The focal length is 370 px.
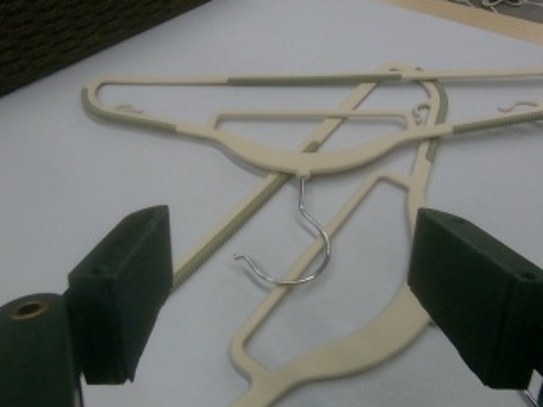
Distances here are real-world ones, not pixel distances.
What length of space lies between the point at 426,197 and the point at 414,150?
4.5cm

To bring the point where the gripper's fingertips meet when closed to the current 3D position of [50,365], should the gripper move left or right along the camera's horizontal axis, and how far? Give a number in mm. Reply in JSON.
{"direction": "left", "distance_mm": 36}

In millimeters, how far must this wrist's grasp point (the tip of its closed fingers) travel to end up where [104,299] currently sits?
59

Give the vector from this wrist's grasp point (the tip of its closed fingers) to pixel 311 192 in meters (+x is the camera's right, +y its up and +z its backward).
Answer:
(0.021, 0.014, -0.131)

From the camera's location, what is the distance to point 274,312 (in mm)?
190

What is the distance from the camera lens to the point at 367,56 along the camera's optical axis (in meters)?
0.35

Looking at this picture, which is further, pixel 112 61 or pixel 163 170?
pixel 112 61

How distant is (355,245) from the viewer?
0.703ft

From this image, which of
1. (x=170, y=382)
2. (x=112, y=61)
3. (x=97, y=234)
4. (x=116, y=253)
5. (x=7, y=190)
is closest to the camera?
(x=116, y=253)

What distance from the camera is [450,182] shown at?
0.24 metres

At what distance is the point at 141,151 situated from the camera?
0.920 ft

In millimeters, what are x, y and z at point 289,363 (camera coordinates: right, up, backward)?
(8, -74, -171)

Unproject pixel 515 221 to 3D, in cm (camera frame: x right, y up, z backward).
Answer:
(14.2, -1.0, -21.9)

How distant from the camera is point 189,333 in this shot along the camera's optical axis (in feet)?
0.61

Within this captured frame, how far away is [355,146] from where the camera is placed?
26.6 cm

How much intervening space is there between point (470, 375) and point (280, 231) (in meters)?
0.12

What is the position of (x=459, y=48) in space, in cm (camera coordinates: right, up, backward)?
(17.7, 14.7, -35.4)

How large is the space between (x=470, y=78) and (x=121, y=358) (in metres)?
0.34

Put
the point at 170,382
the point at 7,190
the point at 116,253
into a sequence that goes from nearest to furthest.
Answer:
1. the point at 116,253
2. the point at 170,382
3. the point at 7,190

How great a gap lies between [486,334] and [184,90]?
12.33 inches

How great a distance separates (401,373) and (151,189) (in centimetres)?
18.7

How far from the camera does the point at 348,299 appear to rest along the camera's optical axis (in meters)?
0.19

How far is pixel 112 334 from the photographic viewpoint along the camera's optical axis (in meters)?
0.07

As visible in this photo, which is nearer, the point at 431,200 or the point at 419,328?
the point at 419,328

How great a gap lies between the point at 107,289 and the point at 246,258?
0.485 feet

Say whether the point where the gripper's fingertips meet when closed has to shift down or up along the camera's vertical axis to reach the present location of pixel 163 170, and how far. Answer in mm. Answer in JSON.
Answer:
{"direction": "up", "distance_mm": 31}

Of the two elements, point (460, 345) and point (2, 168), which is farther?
point (2, 168)
